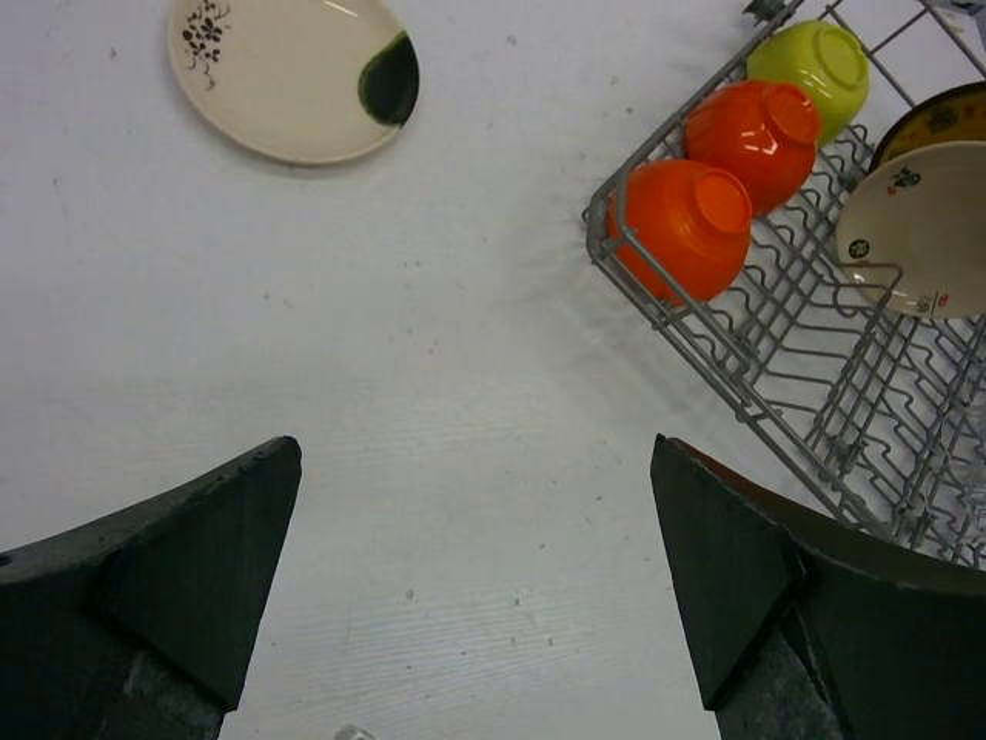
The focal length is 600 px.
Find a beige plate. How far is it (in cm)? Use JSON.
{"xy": [305, 80], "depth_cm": 38.5}
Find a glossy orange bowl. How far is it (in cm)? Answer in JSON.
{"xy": [755, 130], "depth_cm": 44.2}
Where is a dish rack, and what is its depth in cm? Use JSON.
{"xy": [865, 393], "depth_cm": 49.4}
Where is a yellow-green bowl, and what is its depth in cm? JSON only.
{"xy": [817, 54], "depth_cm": 49.1}
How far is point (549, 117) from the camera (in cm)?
45.1
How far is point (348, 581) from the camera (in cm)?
32.4
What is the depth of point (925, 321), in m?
0.55
